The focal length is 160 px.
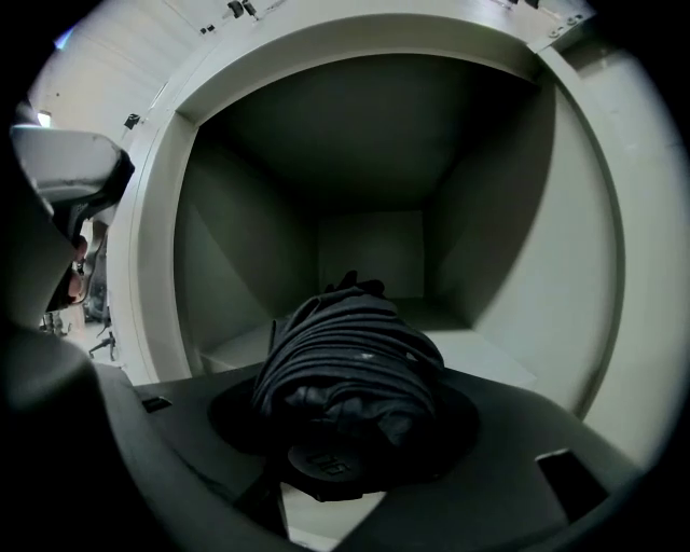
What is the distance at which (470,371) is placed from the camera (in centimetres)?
10.1

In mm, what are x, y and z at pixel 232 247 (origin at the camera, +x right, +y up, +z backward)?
(-134, 32, -168)

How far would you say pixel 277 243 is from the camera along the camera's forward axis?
0.855 ft

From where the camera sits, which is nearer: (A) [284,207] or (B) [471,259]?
(B) [471,259]

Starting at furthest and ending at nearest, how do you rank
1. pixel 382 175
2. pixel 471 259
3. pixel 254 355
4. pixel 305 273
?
1. pixel 305 273
2. pixel 382 175
3. pixel 471 259
4. pixel 254 355

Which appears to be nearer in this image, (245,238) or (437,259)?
(245,238)

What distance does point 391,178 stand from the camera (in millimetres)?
252

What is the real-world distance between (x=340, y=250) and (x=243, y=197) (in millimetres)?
285

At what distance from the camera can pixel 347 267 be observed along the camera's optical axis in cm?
43.4

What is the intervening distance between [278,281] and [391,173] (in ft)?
0.856

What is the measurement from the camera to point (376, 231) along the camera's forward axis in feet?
1.370

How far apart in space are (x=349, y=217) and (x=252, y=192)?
0.903 ft

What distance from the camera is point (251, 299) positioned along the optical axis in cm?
20.0

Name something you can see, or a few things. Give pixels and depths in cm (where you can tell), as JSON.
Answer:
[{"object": "folded black fabric umbrella", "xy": [349, 355]}, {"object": "grey metal locker", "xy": [249, 268], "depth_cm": 19.7}]

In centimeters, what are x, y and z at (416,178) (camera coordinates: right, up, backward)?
(12.2, 16.7, -24.4)

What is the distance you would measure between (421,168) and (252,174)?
0.250 meters

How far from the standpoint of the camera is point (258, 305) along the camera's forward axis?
0.211 meters

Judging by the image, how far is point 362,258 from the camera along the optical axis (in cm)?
42.7
